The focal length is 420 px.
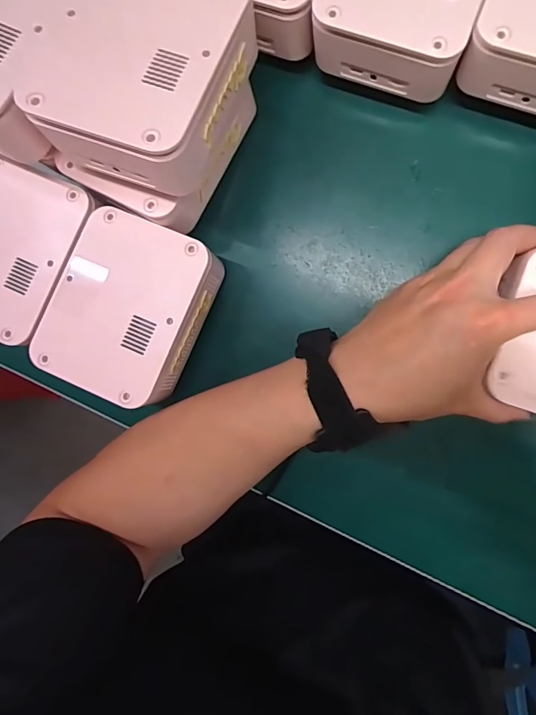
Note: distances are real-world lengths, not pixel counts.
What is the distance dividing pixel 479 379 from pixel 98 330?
0.252 meters

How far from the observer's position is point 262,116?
315 millimetres

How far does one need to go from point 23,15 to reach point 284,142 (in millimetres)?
179

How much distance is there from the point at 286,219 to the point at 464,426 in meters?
0.211

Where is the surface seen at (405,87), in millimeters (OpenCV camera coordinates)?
(94, -185, 266)

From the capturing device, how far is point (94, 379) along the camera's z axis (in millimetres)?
300

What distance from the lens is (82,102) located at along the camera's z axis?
0.226m

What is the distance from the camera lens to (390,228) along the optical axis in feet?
1.000

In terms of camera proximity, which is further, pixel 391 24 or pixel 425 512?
pixel 425 512

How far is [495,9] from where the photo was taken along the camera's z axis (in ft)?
0.725

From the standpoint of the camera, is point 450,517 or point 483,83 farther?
point 450,517

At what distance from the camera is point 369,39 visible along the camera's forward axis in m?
0.237

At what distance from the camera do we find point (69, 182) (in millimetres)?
303

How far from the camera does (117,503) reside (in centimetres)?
28.9

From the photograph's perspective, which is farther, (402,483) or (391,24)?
(402,483)

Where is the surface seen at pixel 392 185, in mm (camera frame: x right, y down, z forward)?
(94, -130, 301)

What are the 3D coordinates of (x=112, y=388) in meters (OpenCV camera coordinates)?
(-0.106, 0.020, 0.296)

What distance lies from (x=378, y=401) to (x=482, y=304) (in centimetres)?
7.8

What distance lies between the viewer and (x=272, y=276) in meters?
0.327

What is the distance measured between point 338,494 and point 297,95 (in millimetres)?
307

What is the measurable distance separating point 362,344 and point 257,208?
0.155m
